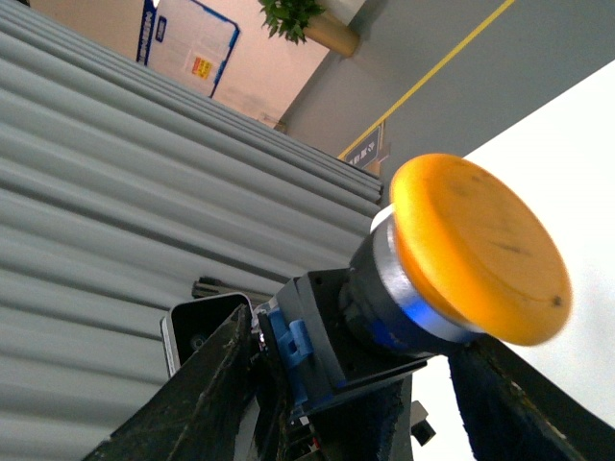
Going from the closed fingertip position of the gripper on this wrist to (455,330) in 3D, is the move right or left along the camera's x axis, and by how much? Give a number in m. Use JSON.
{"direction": "right", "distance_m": 0.020}

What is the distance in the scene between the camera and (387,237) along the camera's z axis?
0.246 ft

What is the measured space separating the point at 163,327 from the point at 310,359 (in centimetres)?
10.8

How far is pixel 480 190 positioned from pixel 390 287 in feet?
0.09

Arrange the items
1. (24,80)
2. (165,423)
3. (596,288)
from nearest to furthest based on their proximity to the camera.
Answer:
(165,423), (596,288), (24,80)

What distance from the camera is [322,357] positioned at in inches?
3.63

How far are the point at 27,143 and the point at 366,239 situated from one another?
1.60 metres

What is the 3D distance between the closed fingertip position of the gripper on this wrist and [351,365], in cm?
1.3

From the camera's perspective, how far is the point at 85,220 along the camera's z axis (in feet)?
4.52

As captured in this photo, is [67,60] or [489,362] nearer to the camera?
[489,362]

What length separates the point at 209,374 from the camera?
0.07 m

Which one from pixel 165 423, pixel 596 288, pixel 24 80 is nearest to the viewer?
pixel 165 423

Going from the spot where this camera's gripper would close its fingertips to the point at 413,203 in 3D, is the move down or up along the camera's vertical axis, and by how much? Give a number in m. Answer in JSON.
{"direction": "up", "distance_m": 0.028}

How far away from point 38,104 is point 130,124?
0.995 feet

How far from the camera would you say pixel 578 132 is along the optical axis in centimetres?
43.4

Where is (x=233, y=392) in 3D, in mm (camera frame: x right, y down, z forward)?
(-16, 35, 84)

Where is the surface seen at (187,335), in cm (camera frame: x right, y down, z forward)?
(-5.6, 4.7, 17.8)

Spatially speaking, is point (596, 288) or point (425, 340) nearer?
point (425, 340)

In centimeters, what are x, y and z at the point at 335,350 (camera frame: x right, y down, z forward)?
(0.7, 2.7, 9.0)

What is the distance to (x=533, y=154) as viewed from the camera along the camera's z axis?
0.48 meters

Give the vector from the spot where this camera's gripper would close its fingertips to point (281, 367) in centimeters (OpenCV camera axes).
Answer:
(-1.5, 1.3, 0.1)

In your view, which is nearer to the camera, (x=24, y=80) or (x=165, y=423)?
(x=165, y=423)

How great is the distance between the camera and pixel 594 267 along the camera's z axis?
0.37m

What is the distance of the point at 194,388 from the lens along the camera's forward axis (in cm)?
7.0

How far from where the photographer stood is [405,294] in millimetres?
73

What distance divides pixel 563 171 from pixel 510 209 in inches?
17.47
